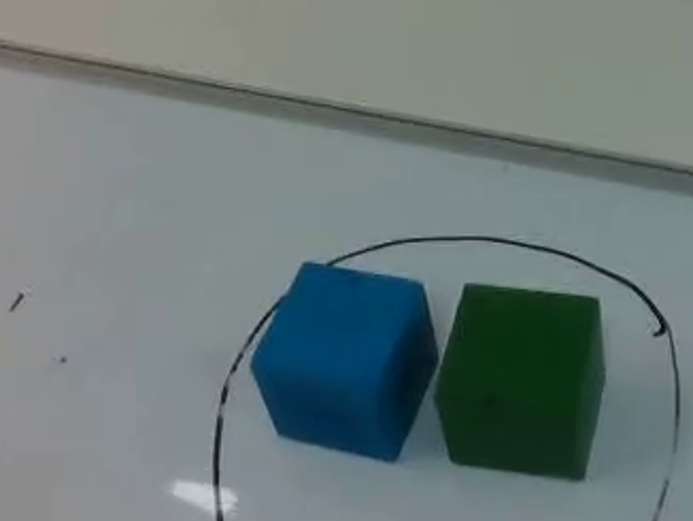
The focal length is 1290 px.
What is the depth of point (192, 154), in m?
0.61
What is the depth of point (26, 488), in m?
0.50
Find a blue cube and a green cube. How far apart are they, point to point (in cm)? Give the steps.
Blue cube: pixel (345, 358), depth ≈ 44.9 cm
Green cube: pixel (521, 375), depth ≈ 43.6 cm
Difference in the image plane ≈ 6.1 cm
Depth difference = 44.9 − 43.6 = 1.3 cm
Distance = √(difference in the image plane² + depth difference²) = √(6.1² + 1.3²) = 6.2 cm
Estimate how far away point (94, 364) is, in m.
0.53
